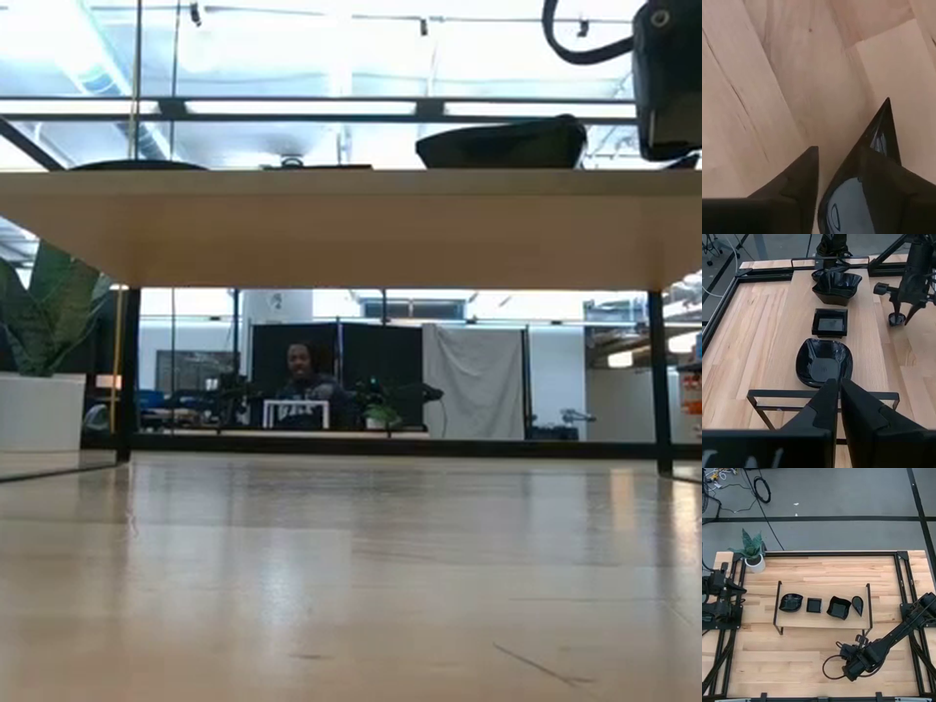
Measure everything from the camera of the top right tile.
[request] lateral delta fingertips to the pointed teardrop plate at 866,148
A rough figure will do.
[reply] Looks like 1 cm right.
